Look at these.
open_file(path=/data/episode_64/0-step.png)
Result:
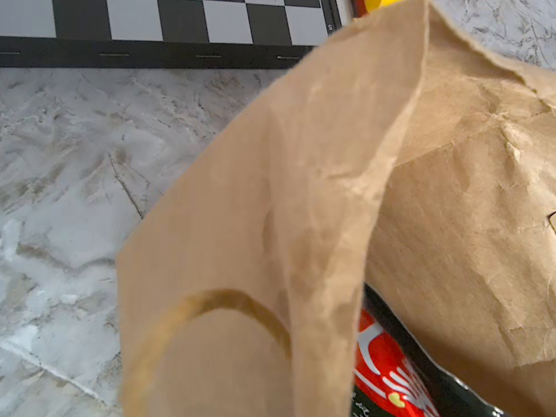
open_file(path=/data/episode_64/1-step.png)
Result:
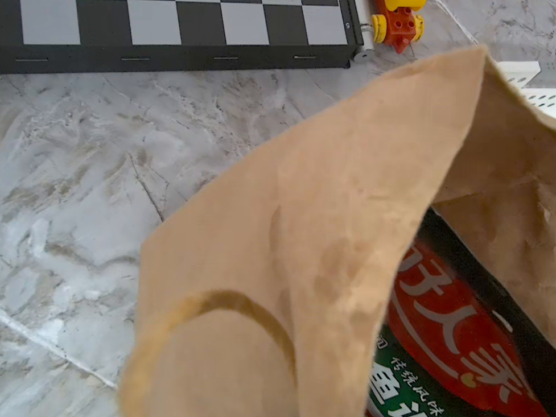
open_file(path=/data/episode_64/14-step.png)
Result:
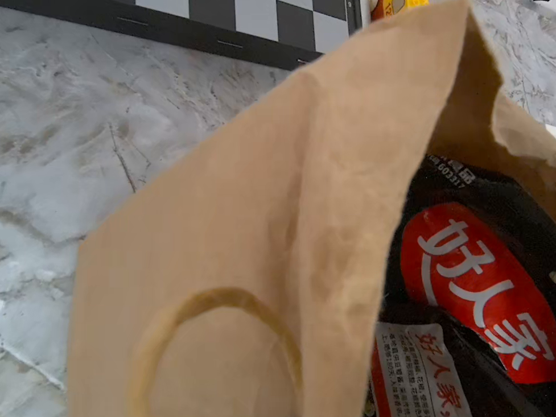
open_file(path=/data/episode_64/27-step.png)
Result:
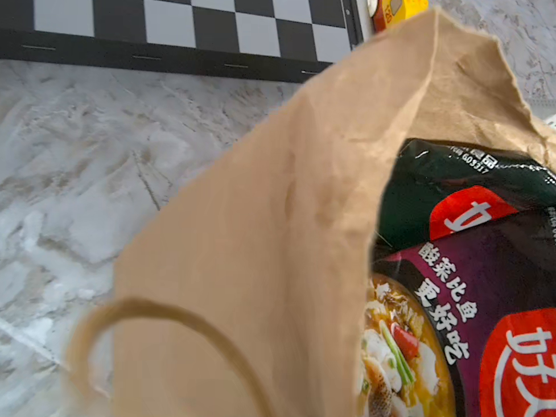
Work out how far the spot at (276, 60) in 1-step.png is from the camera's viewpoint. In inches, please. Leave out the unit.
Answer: 15
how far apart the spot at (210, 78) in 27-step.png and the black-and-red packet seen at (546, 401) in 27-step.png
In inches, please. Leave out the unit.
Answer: 14
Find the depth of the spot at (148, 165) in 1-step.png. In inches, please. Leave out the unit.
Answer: 14
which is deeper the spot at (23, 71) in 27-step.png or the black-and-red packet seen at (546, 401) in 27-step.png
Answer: spot at (23, 71) in 27-step.png
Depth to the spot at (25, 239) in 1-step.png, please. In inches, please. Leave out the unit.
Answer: 13
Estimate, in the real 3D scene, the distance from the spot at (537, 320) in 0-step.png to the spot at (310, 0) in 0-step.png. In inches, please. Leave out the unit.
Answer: 13
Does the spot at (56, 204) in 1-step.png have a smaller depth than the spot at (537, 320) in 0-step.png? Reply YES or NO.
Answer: NO
